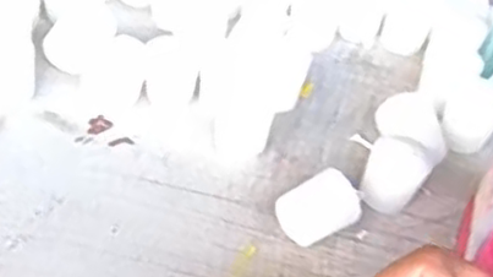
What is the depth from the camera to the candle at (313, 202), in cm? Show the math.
Opposite edges: (280, 228), (355, 188)
Actual span across the line of sight: about 5.3 cm
Apparent span = sqrt((355 - 280)^2 + (228 - 188)^2) = 85 px
Focal length: about 770 px
Depth = focal length * actual span / apparent span = 770 * 5.3 / 85 = 48.0 cm
